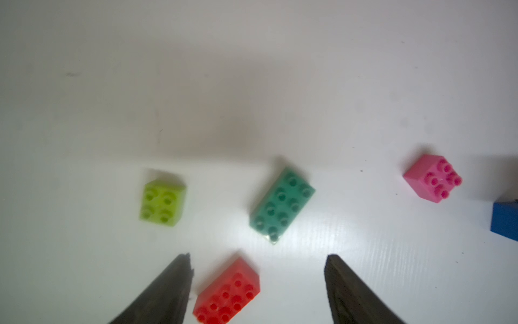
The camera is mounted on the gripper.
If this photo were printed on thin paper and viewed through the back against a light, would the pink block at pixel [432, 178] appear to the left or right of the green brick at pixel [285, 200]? Left
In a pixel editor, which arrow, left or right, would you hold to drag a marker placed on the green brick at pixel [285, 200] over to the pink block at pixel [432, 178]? Right
